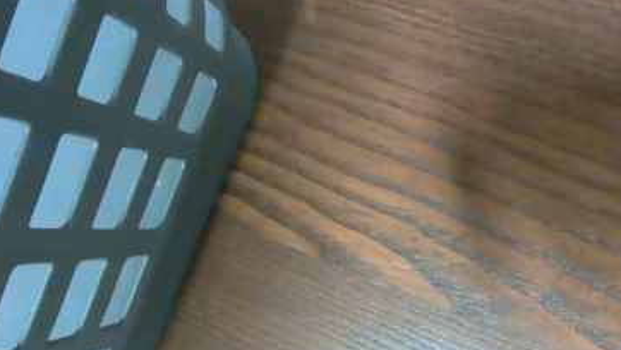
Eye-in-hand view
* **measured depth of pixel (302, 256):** 23.1 cm
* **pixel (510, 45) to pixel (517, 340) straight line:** 11.3 cm
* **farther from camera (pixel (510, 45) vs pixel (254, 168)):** pixel (254, 168)
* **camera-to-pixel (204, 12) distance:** 19.1 cm
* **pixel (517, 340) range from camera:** 19.3 cm
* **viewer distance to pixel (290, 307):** 23.0 cm
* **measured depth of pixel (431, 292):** 20.8 cm
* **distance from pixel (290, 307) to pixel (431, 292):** 5.9 cm
